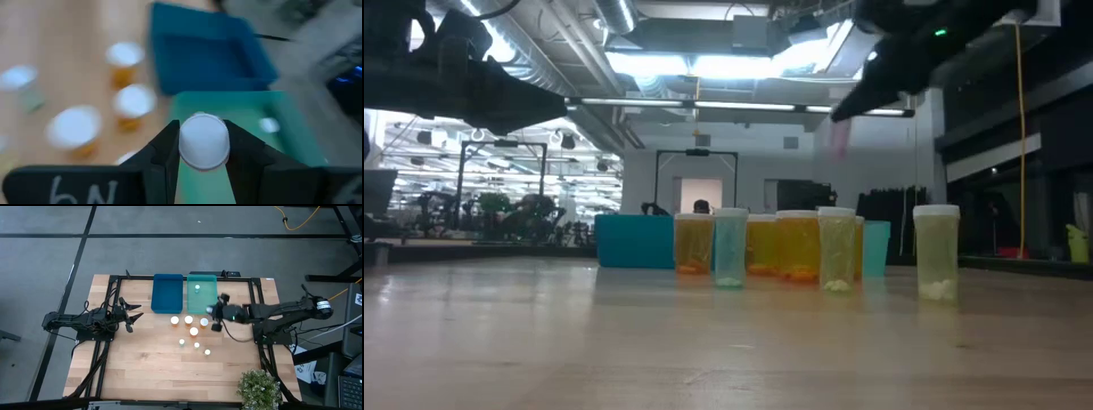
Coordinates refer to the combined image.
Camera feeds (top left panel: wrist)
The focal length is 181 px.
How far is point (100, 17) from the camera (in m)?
0.35
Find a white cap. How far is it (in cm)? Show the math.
Position in the image: (203, 141)
Edges: (204, 112), (204, 171)
Size in pixels = 171 - 112 = 59 px
Physical size ≈ 2.8 cm
Distance from the camera = focal length * physical size / size in pixels = 181 * 2.8 / 59 = 8.6 cm
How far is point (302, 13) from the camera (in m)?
2.67
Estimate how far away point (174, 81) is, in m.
0.28
